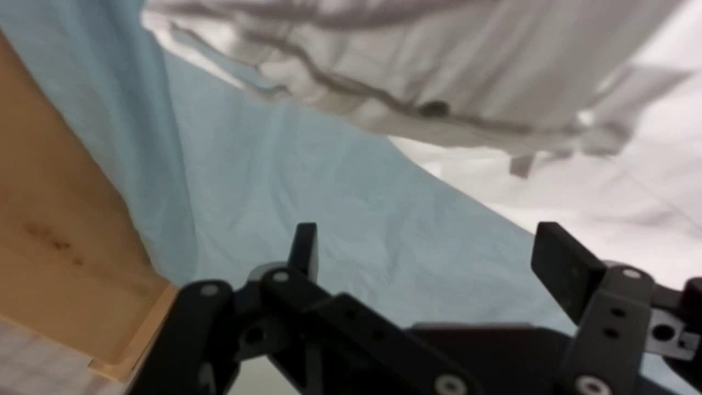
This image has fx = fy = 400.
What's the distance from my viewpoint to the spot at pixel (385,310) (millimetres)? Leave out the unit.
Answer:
481
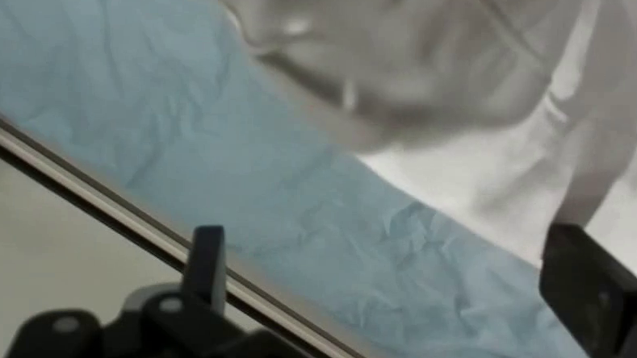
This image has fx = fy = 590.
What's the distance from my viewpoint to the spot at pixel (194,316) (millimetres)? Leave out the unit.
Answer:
111
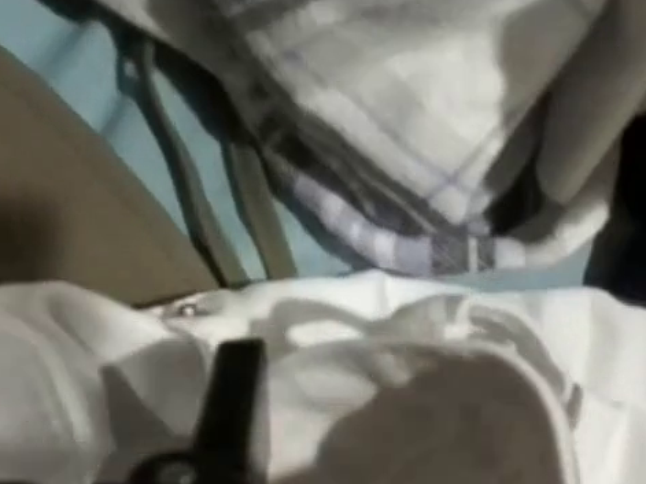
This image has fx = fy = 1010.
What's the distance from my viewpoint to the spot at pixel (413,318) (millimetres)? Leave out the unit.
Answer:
208
